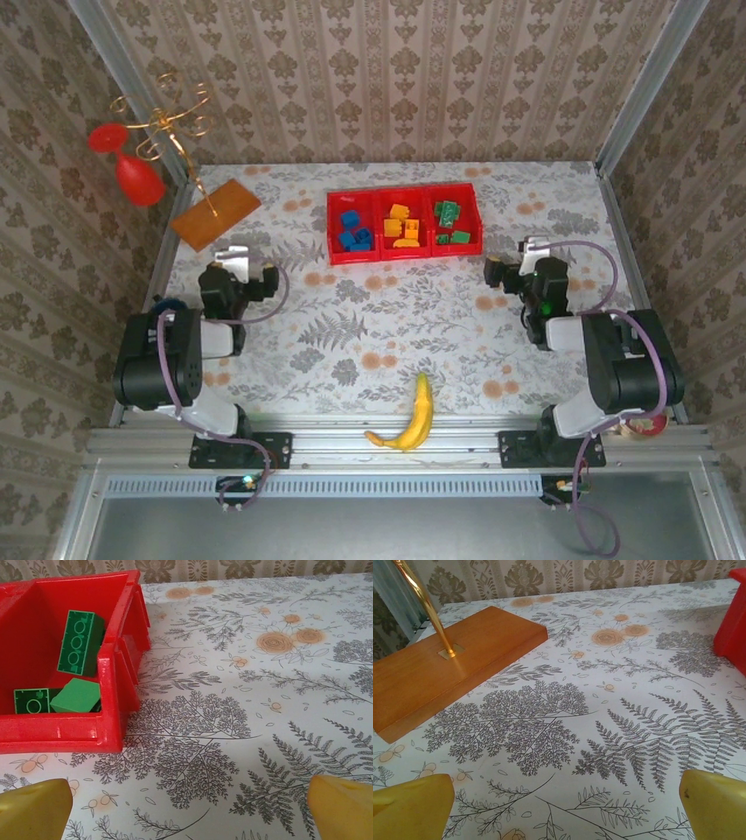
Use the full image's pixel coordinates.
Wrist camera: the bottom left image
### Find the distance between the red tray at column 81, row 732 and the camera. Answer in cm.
approx. 16.7 cm

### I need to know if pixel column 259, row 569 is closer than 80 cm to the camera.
yes

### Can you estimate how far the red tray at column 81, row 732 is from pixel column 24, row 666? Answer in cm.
approx. 11.2 cm

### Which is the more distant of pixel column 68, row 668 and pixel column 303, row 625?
pixel column 303, row 625

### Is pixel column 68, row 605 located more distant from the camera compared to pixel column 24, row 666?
yes

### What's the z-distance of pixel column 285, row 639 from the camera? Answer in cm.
approx. 27.2 cm

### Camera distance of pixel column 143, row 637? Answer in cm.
approx. 26.1 cm

